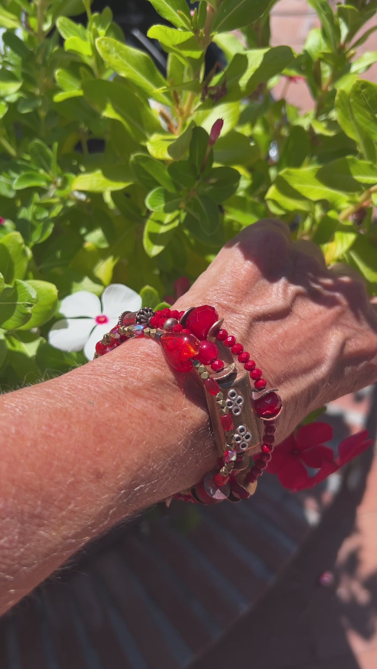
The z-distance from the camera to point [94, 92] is 0.28 m.
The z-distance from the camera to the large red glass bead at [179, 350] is 0.25 m.
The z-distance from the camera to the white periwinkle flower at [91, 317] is 0.30 m.
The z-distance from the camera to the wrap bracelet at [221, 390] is 0.25 m.
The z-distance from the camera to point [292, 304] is 0.30 m.
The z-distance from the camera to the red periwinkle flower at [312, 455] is 0.30 m.
